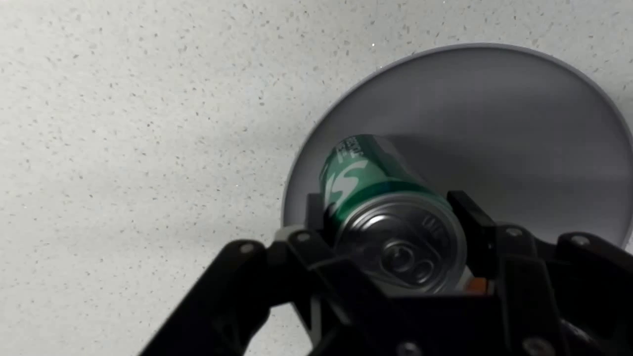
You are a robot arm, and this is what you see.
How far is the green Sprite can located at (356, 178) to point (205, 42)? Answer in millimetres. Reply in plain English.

Somewhere around 162 millimetres.

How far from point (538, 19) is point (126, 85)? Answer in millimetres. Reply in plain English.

They're about 285 millimetres apart.

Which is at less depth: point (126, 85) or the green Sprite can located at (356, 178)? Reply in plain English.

The green Sprite can located at (356, 178) is closer to the camera.

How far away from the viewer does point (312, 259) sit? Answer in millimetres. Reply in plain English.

It's about 111 millimetres away.

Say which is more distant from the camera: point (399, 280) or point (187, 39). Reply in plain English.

The more distant is point (187, 39).

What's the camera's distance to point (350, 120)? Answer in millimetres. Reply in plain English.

263 millimetres.

